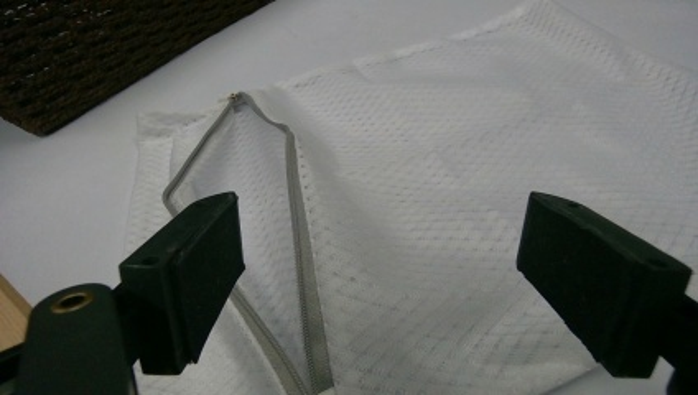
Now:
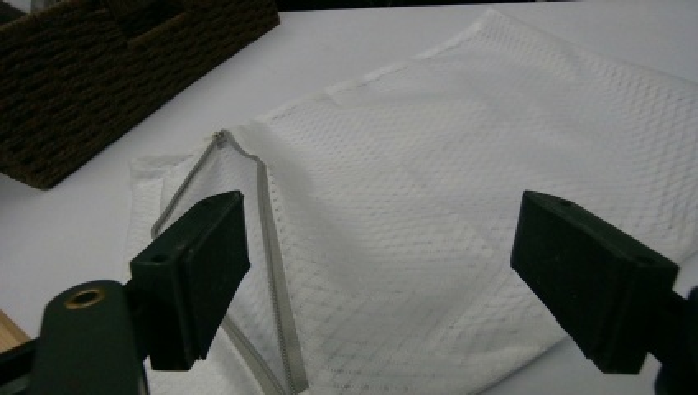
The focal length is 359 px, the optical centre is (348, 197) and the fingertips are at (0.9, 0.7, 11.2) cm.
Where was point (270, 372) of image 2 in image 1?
[290, 365]
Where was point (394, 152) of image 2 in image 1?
[426, 136]
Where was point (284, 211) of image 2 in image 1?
[314, 189]
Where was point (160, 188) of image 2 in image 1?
[169, 148]
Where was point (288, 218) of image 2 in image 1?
[319, 198]
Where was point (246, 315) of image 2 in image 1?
[259, 296]
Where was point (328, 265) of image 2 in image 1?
[360, 254]
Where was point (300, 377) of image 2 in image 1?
[325, 374]
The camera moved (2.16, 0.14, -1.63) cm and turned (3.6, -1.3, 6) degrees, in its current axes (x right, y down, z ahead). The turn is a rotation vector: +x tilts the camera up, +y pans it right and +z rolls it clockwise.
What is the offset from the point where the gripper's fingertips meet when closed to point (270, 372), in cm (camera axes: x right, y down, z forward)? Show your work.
Match in image 1: (290, 365)
Lens distortion: small
Corrected for the turn = (290, 365) rotated by (-3.6, 1.3, -6) degrees = (316, 398)
Parallax in x = 316 − 270 = 46 px
Pixels from centre = 316 − 348 = -32 px
Depth = (focal length × move right − pixels from centre × move ahead) / parallax = (359 × 2.16 − (-32) × (-1.63)) / 46 = (775.44 − 52.16) / 46 = 723.28 / 46 = 15.7 cm
Right of the camera = (x − centre x) × depth / focal length = (270 − 348) × 15.7 / 359 = -3.4 cm
Down from the camera = (y − centre y) × depth / focal length = (372 − 197) × 15.7 / 359 = 7.7 cm
From the fingertips = (right, down, depth) − fingertips = (-3.4, 7.7, 15.7) − (0.9, 0.7, 11.2) = (-4.3, 7.0, 4.5) cm
Would the fingertips close on that exact spot? no
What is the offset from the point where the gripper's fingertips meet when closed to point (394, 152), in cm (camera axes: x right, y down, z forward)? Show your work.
Match in image 1: (426, 136)
Lens distortion: small
Corrected for the turn = (426, 136) rotated by (-3.6, 1.3, -6) degrees = (428, 151)
Parallax in x = 428 − 394 = 34 px
Pixels from centre = 428 − 348 = 80 px
Depth = (focal length × move right − pixels from centre × move ahead) / parallax = (359 × 2.16 − 80 × (-1.63)) / 34 = (775.44 − (-130.4)) / 34 = 905.84 / 34 = 26.6 cm
Right of the camera = (x − centre x) × depth / focal length = (394 − 348) × 26.6 / 359 = 3.4 cm
Down from the camera = (y − centre y) × depth / focal length = (152 − 197) × 26.6 / 359 = -3.3 cm
From the fingertips = (right, down, depth) − fingertips = (3.4, -3.3, 26.6) − (0.9, 0.7, 11.2) = (2.5, -4.0, 15.4) cm
Would the fingertips close on that exact spot? no
